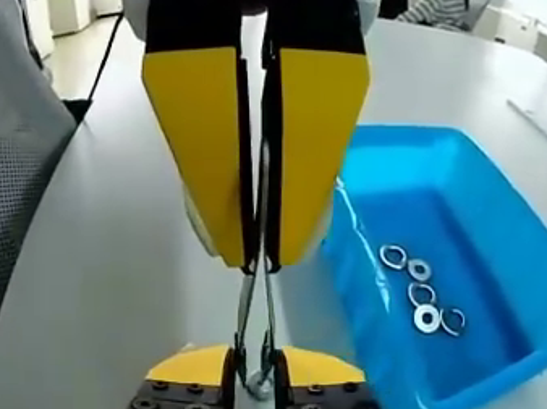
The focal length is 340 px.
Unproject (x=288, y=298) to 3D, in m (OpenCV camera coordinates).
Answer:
(0.008, 0.049, 0.174)

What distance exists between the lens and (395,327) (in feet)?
0.36

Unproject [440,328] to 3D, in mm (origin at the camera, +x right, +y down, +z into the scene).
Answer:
(90, 67, 159)

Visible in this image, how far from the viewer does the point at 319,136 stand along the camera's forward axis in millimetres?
69

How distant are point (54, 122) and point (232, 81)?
28.7 cm

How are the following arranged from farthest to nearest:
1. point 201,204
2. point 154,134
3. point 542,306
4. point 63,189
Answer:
point 154,134 → point 63,189 → point 542,306 → point 201,204

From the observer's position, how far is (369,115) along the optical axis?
330 mm

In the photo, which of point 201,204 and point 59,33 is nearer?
point 201,204

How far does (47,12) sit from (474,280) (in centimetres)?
402.6

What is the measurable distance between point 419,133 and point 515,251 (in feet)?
0.33

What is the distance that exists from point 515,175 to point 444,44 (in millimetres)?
504

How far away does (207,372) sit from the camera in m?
0.09

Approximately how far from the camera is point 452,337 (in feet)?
0.51

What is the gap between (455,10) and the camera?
5.679 ft

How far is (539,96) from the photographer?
48.1 centimetres

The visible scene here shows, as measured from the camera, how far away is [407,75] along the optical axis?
0.44m

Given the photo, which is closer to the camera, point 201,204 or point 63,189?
point 201,204

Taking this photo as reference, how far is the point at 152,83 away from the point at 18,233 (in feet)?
0.75

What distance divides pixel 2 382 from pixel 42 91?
0.26 meters

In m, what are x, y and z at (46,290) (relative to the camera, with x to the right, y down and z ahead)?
(-0.129, 0.050, 0.160)

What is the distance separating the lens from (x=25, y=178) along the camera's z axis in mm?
227

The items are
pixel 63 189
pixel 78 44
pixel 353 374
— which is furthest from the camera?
pixel 78 44
